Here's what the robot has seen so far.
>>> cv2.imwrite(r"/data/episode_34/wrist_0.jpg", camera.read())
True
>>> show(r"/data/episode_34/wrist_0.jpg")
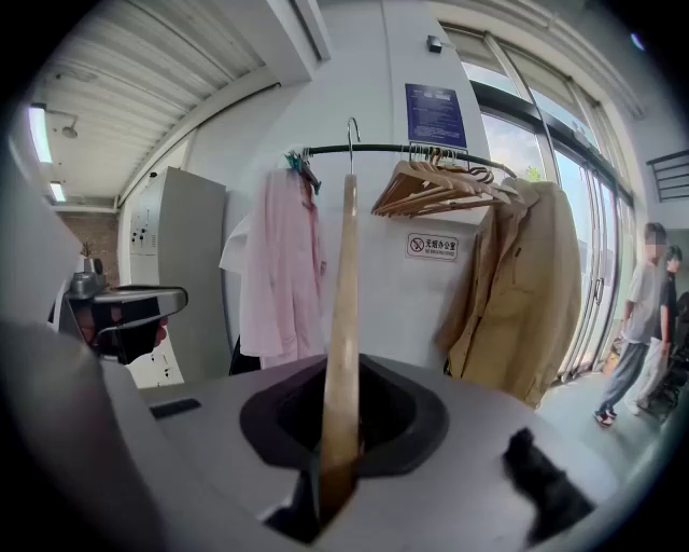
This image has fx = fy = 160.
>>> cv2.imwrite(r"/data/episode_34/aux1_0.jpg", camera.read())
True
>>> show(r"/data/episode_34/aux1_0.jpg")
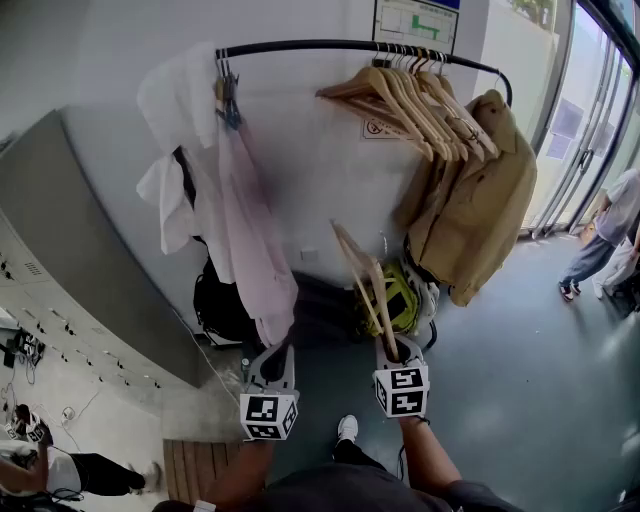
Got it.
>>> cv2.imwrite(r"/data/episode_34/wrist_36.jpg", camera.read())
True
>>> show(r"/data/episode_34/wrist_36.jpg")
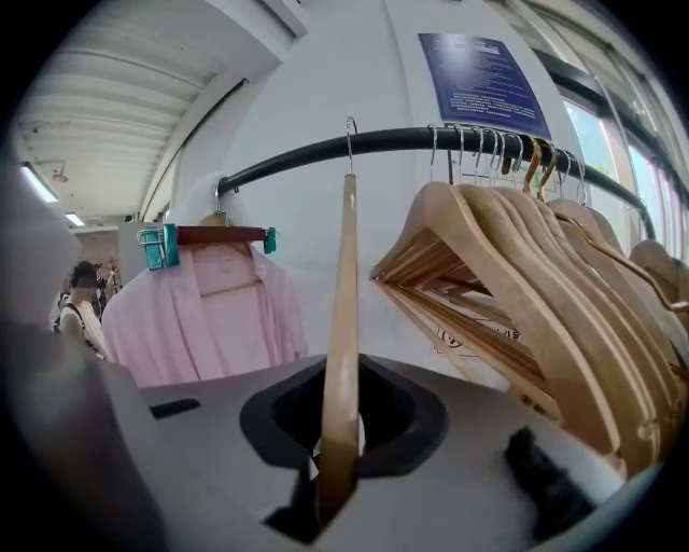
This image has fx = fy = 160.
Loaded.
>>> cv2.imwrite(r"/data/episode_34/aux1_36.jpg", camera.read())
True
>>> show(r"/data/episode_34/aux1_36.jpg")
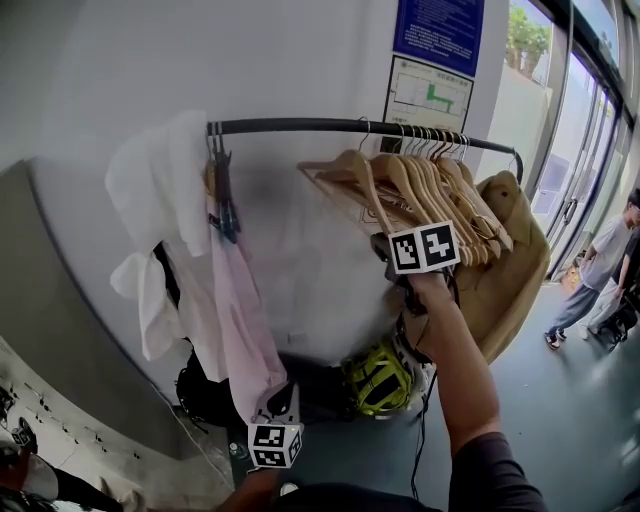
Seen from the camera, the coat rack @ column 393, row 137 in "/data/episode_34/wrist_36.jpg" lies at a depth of 13.5 cm.
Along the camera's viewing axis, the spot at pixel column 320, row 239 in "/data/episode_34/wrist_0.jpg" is 73.0 cm out.
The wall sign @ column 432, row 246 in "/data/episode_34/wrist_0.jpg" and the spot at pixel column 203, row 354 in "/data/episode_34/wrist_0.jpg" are 147.6 cm apart.
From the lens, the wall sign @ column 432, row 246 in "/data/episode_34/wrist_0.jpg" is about 70.4 cm away.
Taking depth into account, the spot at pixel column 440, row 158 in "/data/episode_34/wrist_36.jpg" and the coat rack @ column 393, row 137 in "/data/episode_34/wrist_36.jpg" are 26.1 cm apart.
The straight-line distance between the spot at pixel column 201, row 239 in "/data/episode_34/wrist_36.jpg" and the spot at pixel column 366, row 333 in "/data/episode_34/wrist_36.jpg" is 43.8 cm.
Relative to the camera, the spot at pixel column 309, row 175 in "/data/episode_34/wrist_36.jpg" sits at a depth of 42.9 cm.
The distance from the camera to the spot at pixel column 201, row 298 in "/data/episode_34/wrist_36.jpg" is 23.7 cm.
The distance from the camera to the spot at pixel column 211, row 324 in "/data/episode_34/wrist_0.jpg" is 88.2 cm.
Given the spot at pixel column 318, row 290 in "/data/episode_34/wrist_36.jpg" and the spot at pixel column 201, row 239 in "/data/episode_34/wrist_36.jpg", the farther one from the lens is the spot at pixel column 318, row 290 in "/data/episode_34/wrist_36.jpg".
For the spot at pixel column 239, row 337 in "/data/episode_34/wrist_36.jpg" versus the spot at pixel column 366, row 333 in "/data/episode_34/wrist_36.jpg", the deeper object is the spot at pixel column 366, row 333 in "/data/episode_34/wrist_36.jpg".
